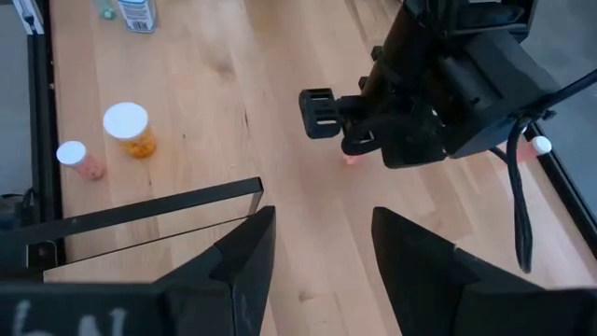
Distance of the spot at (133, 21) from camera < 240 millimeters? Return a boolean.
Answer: False
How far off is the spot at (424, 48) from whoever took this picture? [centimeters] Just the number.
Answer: 21.5
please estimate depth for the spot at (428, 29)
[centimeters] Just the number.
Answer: 20.6
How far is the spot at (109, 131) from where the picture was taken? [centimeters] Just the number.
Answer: 32.5
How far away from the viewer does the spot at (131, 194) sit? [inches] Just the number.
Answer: 14.6
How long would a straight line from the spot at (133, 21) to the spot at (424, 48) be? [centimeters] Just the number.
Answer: 41.1
